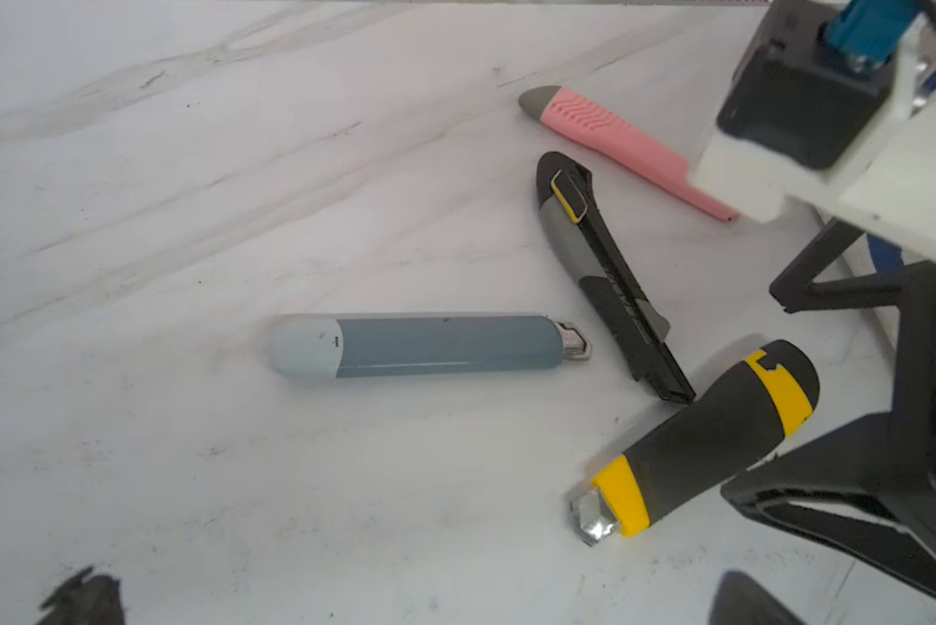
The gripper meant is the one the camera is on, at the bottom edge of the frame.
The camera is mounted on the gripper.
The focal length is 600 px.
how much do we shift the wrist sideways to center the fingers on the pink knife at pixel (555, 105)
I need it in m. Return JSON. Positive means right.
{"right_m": 0.090}
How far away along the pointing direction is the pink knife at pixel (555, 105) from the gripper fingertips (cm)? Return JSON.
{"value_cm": 34.1}
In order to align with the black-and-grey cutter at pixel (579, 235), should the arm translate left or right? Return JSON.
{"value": "right"}
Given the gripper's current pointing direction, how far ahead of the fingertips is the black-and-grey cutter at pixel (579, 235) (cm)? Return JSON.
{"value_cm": 24.7}
